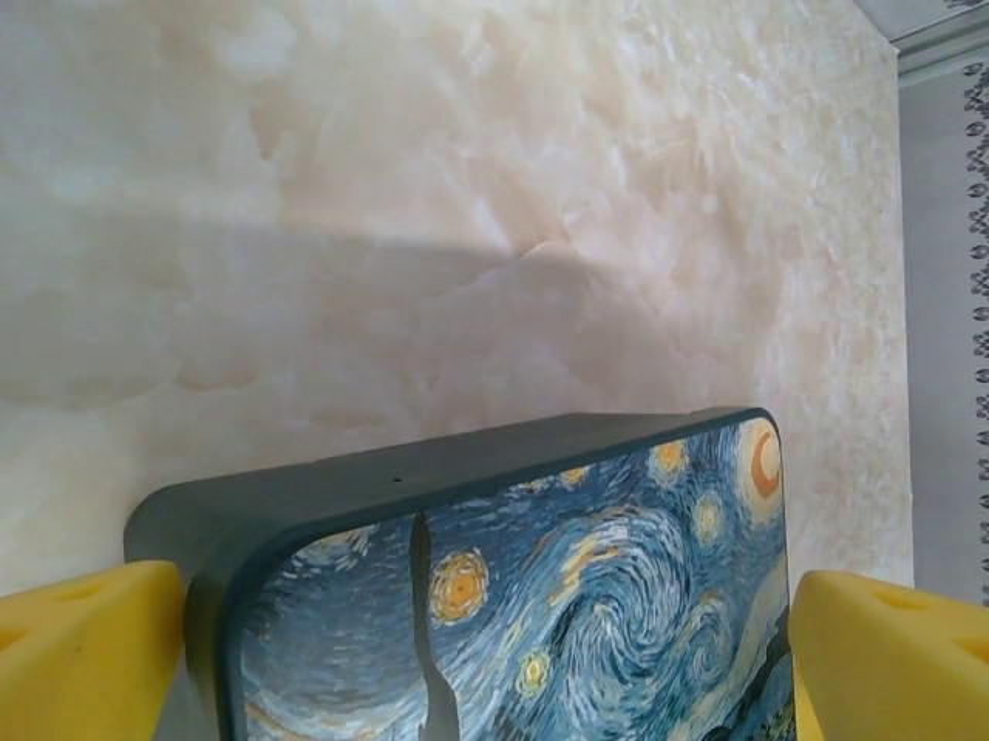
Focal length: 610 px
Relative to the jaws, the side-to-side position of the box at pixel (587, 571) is 2 cm to the right.
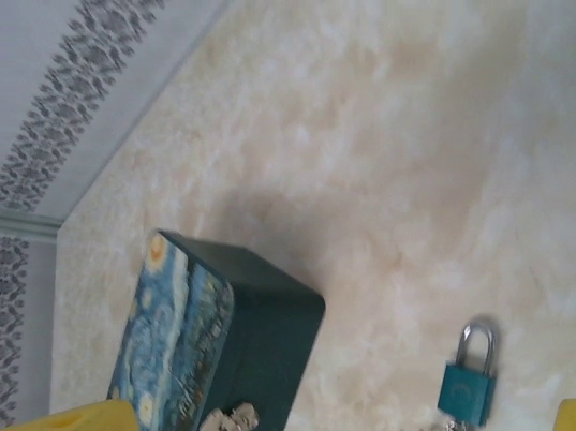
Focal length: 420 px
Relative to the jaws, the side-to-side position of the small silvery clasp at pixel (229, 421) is 7 cm to the left.
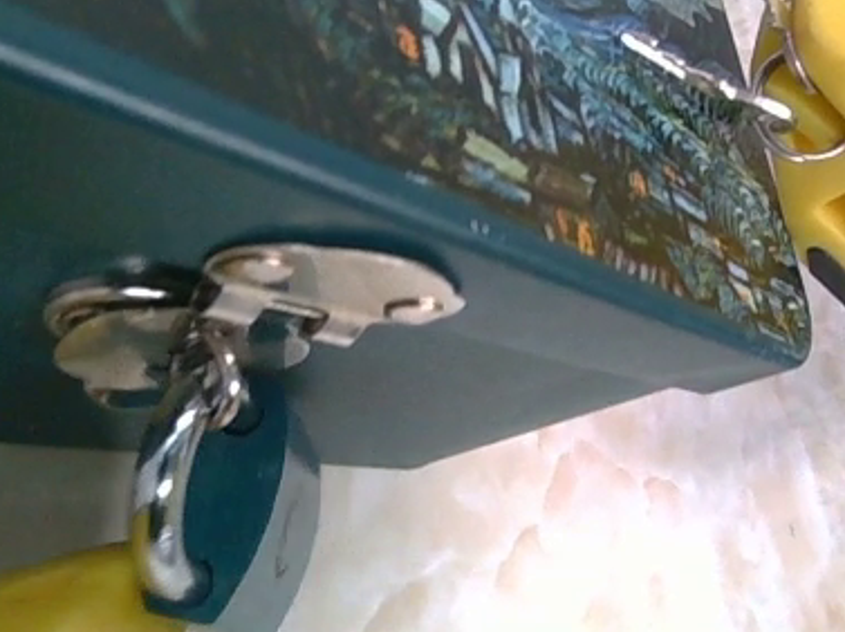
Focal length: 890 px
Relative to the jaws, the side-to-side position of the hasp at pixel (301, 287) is 2 cm to the left.
